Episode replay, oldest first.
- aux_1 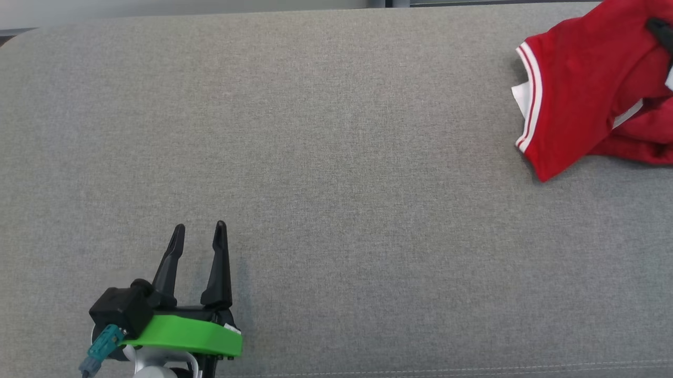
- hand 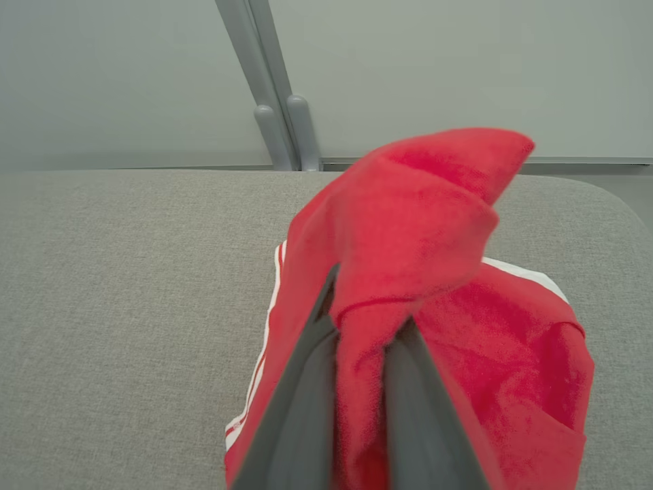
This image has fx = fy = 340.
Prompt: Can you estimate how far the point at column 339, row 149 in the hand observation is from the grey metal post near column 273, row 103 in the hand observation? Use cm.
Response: About 17 cm.

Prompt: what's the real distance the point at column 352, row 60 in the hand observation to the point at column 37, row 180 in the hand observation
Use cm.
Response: About 45 cm.

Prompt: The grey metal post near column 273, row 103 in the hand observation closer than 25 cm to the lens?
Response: No.

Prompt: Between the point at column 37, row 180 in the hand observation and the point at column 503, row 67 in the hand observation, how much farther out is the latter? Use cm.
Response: About 9 cm.

